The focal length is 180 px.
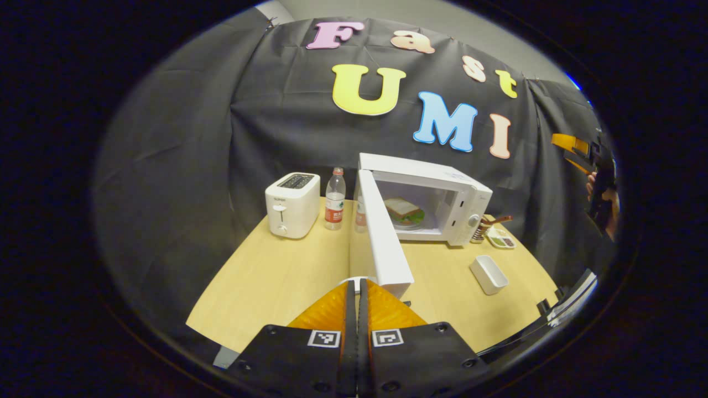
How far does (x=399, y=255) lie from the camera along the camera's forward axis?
0.164 metres

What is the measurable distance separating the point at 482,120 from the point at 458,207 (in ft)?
2.208

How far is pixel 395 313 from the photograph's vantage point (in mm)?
86

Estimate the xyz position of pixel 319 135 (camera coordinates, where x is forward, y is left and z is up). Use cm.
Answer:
(73.6, 16.0, 34.8)

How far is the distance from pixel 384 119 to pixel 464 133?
457 millimetres

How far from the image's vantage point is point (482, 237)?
602mm

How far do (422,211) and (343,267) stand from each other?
410 millimetres

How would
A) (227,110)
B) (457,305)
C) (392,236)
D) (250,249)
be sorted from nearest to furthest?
(392,236)
(457,305)
(250,249)
(227,110)

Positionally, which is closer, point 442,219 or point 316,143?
point 442,219

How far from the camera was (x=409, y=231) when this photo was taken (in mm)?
623

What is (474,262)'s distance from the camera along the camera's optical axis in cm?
45.8

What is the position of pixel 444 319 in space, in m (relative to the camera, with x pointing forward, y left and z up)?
(0.295, -0.215, -0.315)

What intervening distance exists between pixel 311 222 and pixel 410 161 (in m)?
0.471

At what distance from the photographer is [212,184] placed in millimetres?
637

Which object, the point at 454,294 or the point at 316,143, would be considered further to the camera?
the point at 316,143

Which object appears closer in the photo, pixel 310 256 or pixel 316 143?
pixel 310 256

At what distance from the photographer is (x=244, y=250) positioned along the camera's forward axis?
0.450m

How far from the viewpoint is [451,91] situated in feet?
2.073

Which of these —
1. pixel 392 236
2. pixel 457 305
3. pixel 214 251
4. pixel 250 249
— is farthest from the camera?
pixel 214 251

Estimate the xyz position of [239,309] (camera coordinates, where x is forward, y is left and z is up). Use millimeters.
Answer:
(263, 258, -269)

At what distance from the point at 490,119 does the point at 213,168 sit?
1494 millimetres

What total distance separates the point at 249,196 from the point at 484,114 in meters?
1.432

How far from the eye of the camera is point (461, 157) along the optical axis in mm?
805
